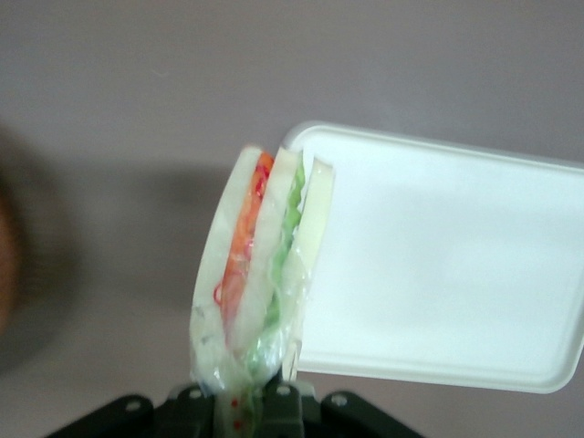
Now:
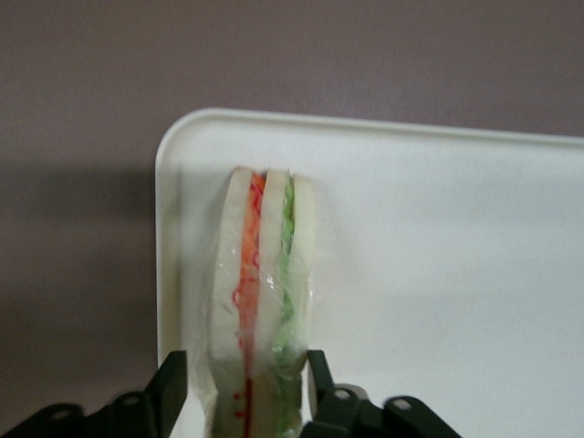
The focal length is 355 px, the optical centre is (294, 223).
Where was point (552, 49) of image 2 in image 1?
[527, 106]
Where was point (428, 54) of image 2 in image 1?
[450, 102]
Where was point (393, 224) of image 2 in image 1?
[418, 203]
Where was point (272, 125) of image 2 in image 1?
[353, 137]
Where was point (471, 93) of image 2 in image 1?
[474, 128]
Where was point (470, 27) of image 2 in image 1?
[477, 88]
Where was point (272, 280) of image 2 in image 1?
moved
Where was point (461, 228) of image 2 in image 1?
[460, 210]
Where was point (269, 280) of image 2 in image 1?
moved
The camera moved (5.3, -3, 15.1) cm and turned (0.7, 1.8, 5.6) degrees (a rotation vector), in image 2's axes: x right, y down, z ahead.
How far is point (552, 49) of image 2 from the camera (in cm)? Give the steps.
Match in image 1: (527, 106)
Lens distortion: small
With the camera's turn undone = (527, 106) rotated by (-0.7, -1.8, -5.6) degrees = (499, 92)
Parallax in x = 499 − 552 = -53 px
Pixels from centre = 499 − 294 = 205 px
Depth = (focal length × move right − pixels from centre × move ahead) ÷ parallax = (355 × 5.3 − 205 × 15.1) ÷ (-53) = (1881.5 − 3095.5) ÷ (-53) = -1214 ÷ (-53) = 22.9 cm
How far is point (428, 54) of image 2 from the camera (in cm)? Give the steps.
Match in image 1: (450, 102)
Lens distortion: small
With the camera's turn undone = (450, 102) rotated by (-0.7, -1.8, -5.6) degrees = (424, 94)
Parallax in y = 94 − 54 = 40 px
Pixels from centre = 94 − 223 = -129 px
Depth = (focal length × move down − pixels from centre × move ahead) ÷ parallax = (355 × (-3) − (-129) × 15.1) ÷ 40 = (-1065 − (-1947.9)) ÷ 40 = 882.9 ÷ 40 = 22.1 cm
